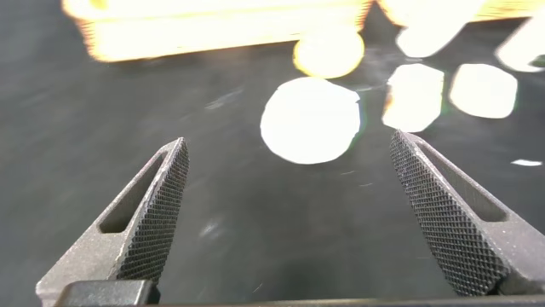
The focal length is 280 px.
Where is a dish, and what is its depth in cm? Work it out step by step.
Location: (311, 119)
Opposite edges: (266, 104), (352, 139)
Apparent span = √((352 - 266)² + (139 - 104)²) = 93 px
Physical span ≈ 11.9 cm
Distance from the camera = focal length · physical span / apparent span = 280 · 11.9 / 93 = 35.8 cm
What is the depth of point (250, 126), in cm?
34.0
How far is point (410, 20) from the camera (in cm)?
46.7
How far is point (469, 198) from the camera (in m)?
0.087
